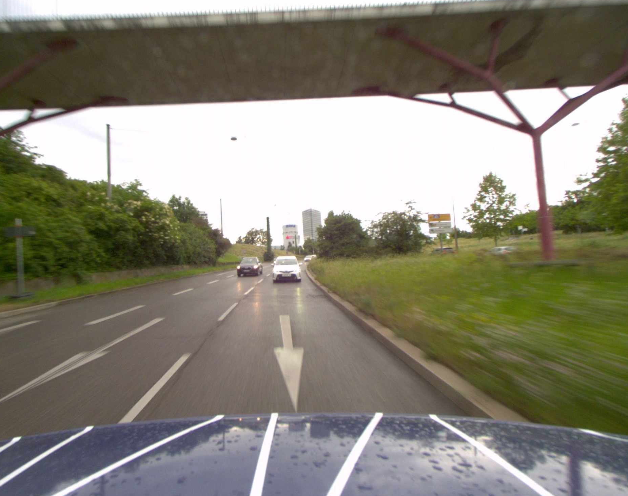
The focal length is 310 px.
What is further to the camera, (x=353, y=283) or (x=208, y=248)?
(x=208, y=248)

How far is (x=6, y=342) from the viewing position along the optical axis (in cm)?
582

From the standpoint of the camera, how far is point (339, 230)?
28004 mm

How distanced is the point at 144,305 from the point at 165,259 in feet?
52.7

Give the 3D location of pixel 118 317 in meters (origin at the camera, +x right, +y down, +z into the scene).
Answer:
(-5.90, 2.09, 8.53)

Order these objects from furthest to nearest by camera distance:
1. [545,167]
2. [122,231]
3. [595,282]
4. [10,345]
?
1. [122,231]
2. [545,167]
3. [595,282]
4. [10,345]

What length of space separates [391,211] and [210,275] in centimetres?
1795

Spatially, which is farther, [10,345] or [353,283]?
[353,283]

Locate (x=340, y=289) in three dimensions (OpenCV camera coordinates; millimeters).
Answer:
(861, 1489, 11127)

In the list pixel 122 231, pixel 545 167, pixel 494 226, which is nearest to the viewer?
pixel 545 167

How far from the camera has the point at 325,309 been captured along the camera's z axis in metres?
9.52

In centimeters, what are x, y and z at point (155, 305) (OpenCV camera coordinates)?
(-586, 211, 1059)

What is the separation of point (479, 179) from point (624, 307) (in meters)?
49.7

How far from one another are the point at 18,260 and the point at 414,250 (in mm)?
26064

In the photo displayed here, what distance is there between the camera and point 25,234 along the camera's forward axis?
9.66m

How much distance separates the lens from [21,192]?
14313mm

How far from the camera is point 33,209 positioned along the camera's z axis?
533 inches

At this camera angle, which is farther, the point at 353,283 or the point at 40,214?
the point at 40,214

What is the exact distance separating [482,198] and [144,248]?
4654cm

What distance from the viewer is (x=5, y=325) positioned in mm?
7411

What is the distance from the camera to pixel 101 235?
16411mm

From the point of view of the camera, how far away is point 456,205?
53158 millimetres

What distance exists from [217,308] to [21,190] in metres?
13.4
